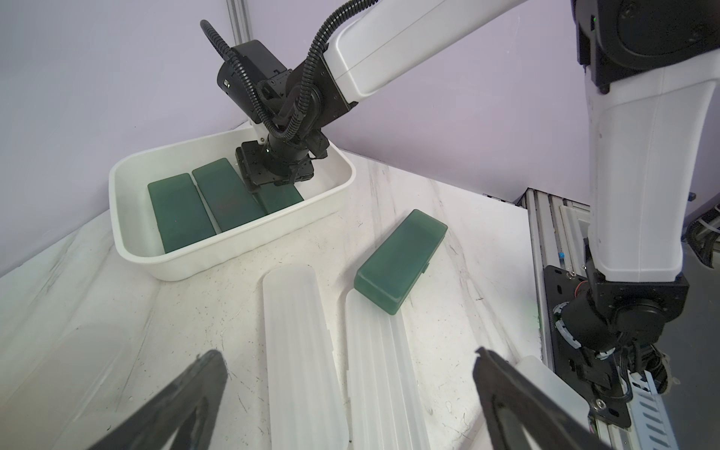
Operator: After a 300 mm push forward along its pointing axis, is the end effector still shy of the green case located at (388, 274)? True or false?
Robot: false
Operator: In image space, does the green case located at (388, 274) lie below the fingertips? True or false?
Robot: false
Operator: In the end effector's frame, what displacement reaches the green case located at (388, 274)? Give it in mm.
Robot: right: 47 mm, down: 129 mm and forward: 216 mm
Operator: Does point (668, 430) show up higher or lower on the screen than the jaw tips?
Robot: lower
